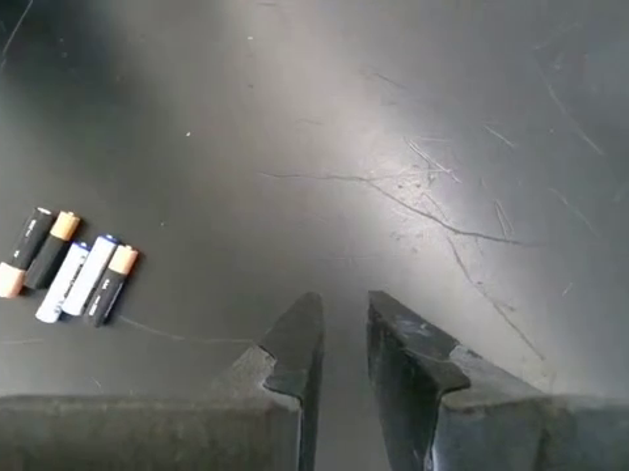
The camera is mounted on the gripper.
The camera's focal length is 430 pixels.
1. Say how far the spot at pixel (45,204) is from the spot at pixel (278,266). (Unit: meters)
It's about 0.140 m.
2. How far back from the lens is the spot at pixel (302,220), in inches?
Roughly 8.7 in from the viewpoint.
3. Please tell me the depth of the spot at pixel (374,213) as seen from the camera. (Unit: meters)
That's 0.219 m.
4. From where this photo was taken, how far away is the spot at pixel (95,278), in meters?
Somewhere near 0.218 m.
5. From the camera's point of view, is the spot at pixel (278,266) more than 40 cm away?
no
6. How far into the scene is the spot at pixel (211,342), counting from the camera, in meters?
The depth is 0.215 m.
